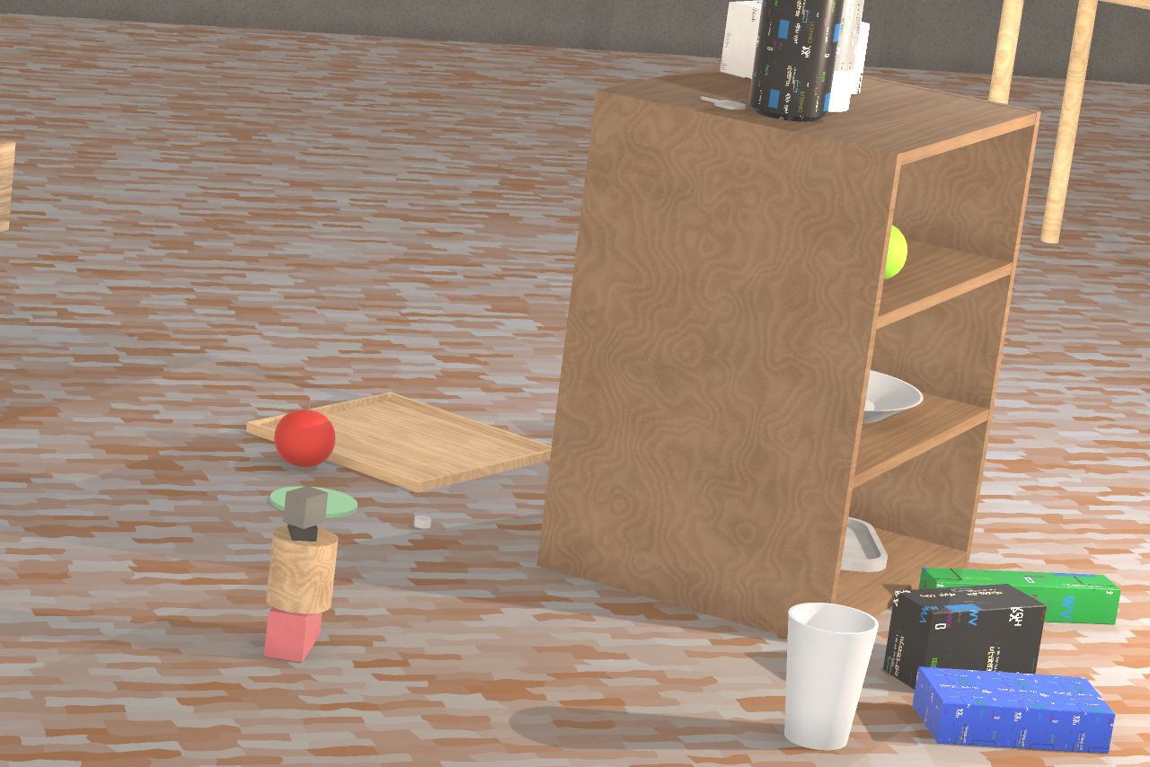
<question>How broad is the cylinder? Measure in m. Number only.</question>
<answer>0.06</answer>
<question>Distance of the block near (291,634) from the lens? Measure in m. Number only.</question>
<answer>2.95</answer>
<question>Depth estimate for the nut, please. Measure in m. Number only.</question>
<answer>3.37</answer>
